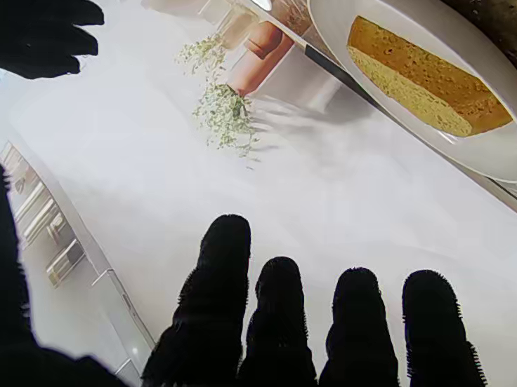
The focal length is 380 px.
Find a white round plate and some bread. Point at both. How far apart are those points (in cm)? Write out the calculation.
White round plate: at (499, 153), depth ≈ 34.4 cm
Bread: at (443, 94), depth ≈ 31.7 cm
Offset across the image ≈ 7.8 cm
Depth offset = 34.4 - 31.7 = 2.7 cm
Distance = sqrt(offset across the image^2 + depth offset^2) = sqrt(7.8^2 + 2.7^2) = 8.3 cm
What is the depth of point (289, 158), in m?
0.763
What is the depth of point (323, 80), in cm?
76.5
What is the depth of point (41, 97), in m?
1.062
